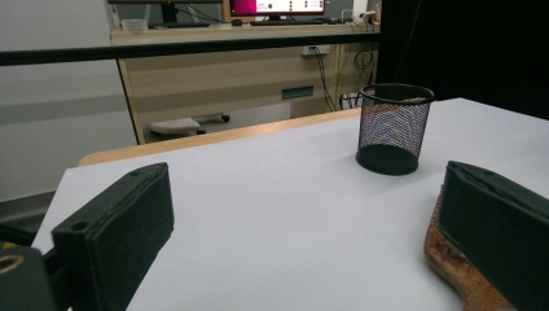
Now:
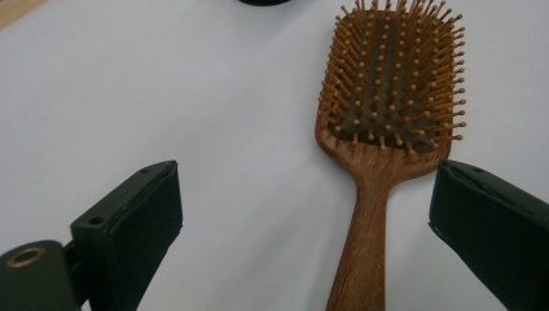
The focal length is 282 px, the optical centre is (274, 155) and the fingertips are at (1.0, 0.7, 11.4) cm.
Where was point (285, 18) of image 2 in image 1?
[397, 184]
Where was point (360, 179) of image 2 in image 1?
[466, 288]
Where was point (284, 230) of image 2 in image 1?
out of view
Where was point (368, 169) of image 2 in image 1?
[473, 283]
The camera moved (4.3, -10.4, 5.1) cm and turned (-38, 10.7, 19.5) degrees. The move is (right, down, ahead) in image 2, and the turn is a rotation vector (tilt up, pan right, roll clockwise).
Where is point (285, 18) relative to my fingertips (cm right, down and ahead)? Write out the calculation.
In image 1: (397, 184)
Lens distortion: small
With the camera's turn undone = (397, 184) rotated by (38, -10.7, -19.5) degrees = (324, -58)
Disparity in y = -58 - 18 = -76 px
Pixels from centre = -58 - 155 = -213 px
Depth = (focal length · move down - pixels from centre · move ahead) / disparity = (282 · (-10.4) - (-213) · 5.1) / (-76) = (-2932.8 - (-1086.3)) / (-76) = -1846.5 / (-76) = 24.3 cm
Right of the camera = (x - centre x) · depth / focal length = (285 - 274) · 24.3 / 282 = 0.9 cm
Down from the camera = (y - centre y) · depth / focal length = (18 - 155) · 24.3 / 282 = -11.8 cm
Offset = (right, down, depth) - fingertips = (0.9, -11.8, 24.3) - (1.0, 0.7, 11.4) = (-0.1, -12.5, 12.9) cm
Would closing now pinch that exact spot? no
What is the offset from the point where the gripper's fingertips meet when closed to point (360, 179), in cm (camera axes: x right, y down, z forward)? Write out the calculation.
In image 1: (466, 288)
Lens distortion: small
With the camera's turn undone = (466, 288) rotated by (38, -10.7, -19.5) degrees = (394, 35)
Disparity in y = 35 - 179 = -144 px
Pixels from centre = 35 - 155 = -120 px
Depth = (focal length · move down - pixels from centre · move ahead) / disparity = (282 · (-10.4) - (-120) · 5.1) / (-144) = (-2932.8 - (-612)) / (-144) = -2320.8 / (-144) = 16.1 cm
Right of the camera = (x - centre x) · depth / focal length = (360 - 274) · 16.1 / 282 = 4.9 cm
Down from the camera = (y - centre y) · depth / focal length = (179 - 155) · 16.1 / 282 = 1.4 cm
Offset = (right, down, depth) - fingertips = (4.9, 1.4, 16.1) - (1.0, 0.7, 11.4) = (3.9, 0.7, 4.7) cm
Would closing now pinch that exact spot? no
